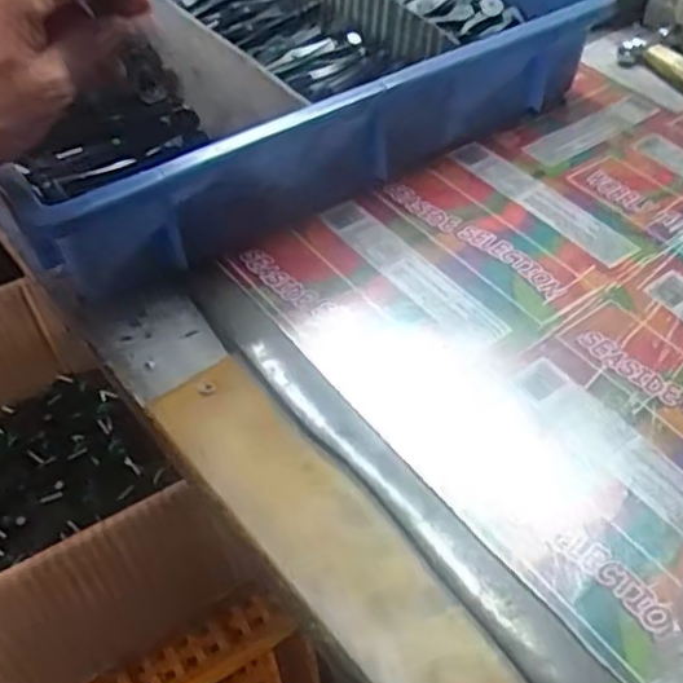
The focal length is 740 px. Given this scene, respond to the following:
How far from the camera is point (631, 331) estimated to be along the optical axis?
0.414m

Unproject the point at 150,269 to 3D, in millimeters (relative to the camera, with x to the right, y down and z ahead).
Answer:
(-112, -42, 454)

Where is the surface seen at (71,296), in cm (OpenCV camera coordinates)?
(-16.5, -2.7, 47.5)

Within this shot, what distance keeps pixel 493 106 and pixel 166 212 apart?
0.247 metres

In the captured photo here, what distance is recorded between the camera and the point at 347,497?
0.350 metres

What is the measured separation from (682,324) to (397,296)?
0.544ft

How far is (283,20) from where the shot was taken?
59.6 cm

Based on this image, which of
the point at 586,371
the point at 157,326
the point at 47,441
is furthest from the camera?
the point at 47,441

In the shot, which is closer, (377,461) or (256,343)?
(377,461)

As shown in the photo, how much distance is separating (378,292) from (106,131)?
0.248m

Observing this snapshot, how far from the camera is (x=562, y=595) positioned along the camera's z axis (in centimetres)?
30.9

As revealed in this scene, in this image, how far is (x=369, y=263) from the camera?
460mm

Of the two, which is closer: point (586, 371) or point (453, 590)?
point (453, 590)

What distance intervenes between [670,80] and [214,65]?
0.359 m

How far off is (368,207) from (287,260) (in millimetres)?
72

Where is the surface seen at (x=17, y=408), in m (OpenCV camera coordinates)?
(-0.316, 0.067, 0.755)

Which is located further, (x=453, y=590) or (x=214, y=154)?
(x=214, y=154)

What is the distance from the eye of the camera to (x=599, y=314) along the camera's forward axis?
42.3 centimetres

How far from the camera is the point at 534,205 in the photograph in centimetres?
49.4

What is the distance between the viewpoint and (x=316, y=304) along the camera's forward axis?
442 millimetres

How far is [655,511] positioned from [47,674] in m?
0.430

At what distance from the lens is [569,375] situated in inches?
15.56

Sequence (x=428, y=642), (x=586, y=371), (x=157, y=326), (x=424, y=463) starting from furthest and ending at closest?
(x=157, y=326), (x=586, y=371), (x=424, y=463), (x=428, y=642)
